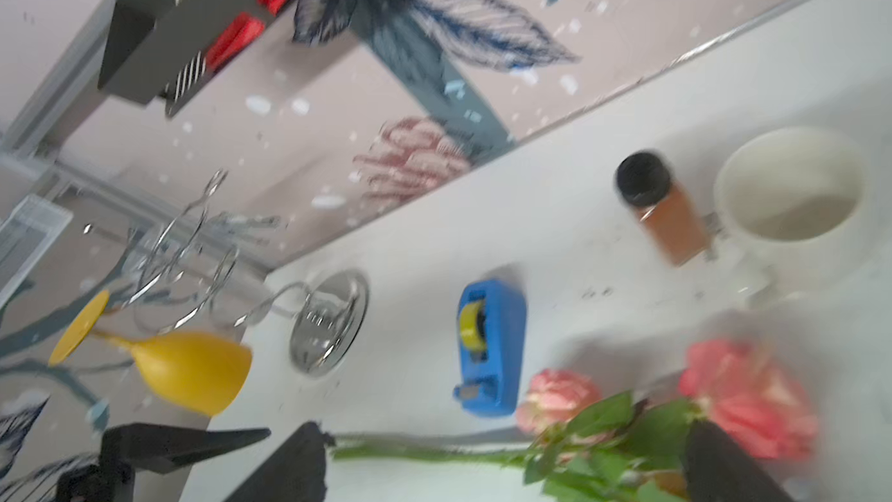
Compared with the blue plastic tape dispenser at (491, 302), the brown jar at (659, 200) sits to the right in the photo.
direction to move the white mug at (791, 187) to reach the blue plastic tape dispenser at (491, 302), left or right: left
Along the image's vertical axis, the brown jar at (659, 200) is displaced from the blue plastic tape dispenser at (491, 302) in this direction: up.
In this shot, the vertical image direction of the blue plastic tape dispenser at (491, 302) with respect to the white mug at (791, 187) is down.
